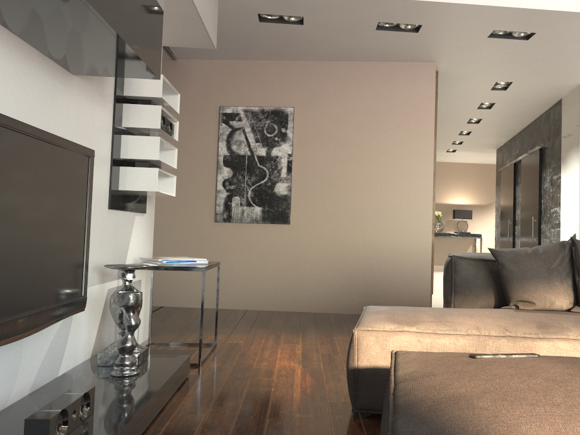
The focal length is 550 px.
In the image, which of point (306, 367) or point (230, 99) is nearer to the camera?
point (306, 367)

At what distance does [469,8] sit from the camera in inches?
158

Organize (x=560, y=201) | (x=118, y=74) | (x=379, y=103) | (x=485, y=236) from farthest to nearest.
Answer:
(x=485, y=236) > (x=560, y=201) > (x=379, y=103) > (x=118, y=74)

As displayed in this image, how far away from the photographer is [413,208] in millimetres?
5318

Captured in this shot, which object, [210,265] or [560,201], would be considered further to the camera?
[560,201]

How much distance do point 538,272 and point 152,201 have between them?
2612 mm

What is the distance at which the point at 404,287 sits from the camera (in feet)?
17.4

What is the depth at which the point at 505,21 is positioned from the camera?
13.7 ft

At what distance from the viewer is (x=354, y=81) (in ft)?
17.9

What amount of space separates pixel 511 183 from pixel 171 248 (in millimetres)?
5761

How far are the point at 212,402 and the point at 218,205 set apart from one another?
10.6 feet

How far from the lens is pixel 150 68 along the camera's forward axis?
2.45m

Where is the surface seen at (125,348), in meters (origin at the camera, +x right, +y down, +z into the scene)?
(-0.73, 0.59, 2.62)

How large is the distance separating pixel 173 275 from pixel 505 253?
3737mm

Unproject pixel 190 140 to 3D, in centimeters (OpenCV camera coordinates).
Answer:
(-100, -77, 575)

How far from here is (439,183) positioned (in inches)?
487

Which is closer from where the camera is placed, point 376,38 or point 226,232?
point 376,38

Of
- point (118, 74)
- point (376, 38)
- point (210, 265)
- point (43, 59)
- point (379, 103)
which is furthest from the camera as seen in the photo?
point (379, 103)

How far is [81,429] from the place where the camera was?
1933 mm

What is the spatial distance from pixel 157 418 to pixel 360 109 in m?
3.81

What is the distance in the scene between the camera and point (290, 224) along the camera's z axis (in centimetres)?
552

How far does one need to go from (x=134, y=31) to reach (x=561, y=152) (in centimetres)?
562

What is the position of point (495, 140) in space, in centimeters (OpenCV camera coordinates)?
(362, -135, 939)
